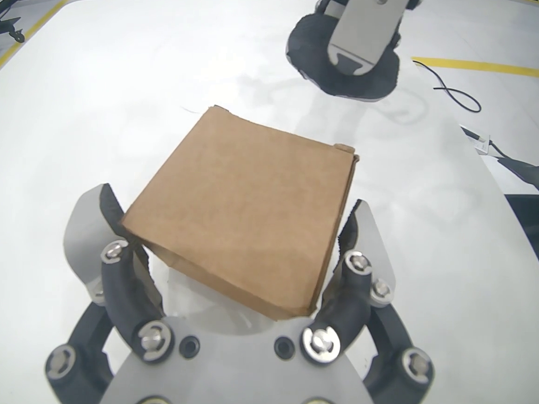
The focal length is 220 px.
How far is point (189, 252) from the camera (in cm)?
8.3
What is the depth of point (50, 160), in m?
0.209
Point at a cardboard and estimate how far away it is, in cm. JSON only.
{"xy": [243, 208], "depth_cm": 9.2}
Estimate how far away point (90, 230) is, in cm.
8.1
